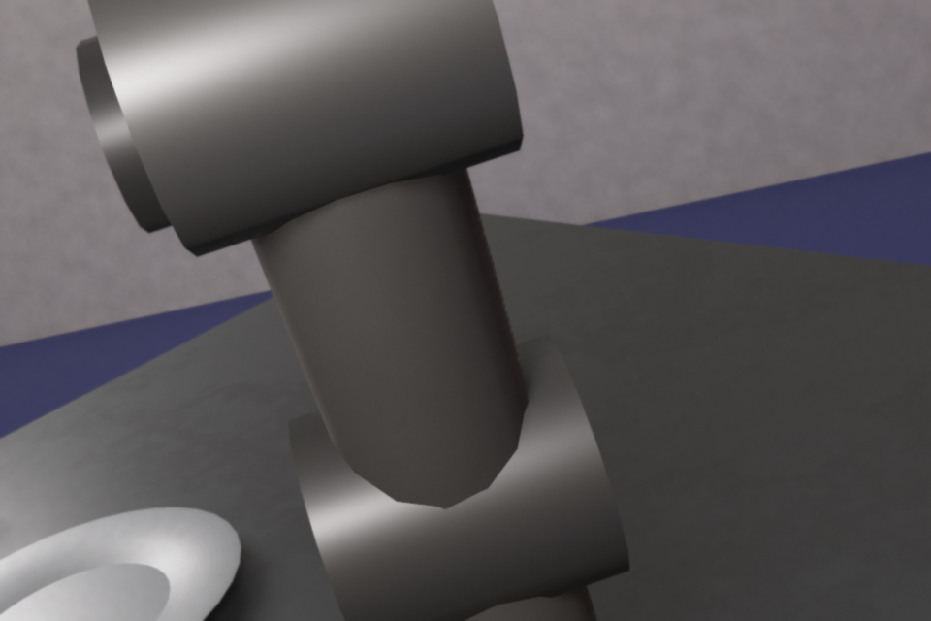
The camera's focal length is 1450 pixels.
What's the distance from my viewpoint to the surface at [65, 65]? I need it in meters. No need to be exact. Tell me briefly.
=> About 3.73 m.
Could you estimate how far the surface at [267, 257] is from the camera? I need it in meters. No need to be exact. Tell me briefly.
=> 0.46 m.
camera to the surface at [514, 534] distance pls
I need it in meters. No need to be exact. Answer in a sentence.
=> Its depth is about 0.51 m.
